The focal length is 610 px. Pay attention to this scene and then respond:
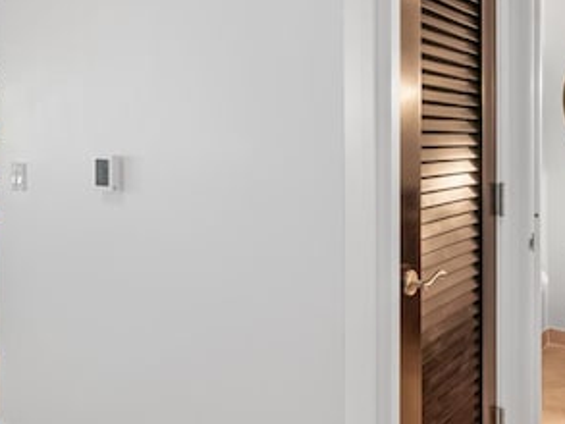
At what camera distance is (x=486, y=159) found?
208cm

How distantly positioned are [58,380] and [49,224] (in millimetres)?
563

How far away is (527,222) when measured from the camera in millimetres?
2210

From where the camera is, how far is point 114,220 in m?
1.96

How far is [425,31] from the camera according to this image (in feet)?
5.53

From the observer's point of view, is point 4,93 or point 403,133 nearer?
point 403,133

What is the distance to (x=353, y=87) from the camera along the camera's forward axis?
1.41 m

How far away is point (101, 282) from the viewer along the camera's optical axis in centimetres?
204

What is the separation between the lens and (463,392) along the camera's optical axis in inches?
80.0

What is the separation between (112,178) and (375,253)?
87 centimetres

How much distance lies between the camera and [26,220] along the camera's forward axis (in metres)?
2.37

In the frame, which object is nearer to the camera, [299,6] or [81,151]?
[299,6]

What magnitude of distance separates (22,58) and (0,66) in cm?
17

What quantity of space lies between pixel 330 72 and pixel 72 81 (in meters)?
1.10

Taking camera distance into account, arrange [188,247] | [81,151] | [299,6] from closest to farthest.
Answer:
[299,6] → [188,247] → [81,151]

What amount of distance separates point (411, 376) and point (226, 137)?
2.66 ft

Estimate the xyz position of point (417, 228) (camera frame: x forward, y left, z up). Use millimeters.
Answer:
(1674, -366, -41)

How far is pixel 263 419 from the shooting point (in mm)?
1607

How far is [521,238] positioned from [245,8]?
1.31 m

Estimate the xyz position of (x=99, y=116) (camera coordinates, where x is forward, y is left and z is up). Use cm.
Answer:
(199, 60, 32)

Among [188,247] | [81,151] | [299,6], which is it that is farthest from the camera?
[81,151]

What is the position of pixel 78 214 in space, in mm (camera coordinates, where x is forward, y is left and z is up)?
(2110, 701, -5)
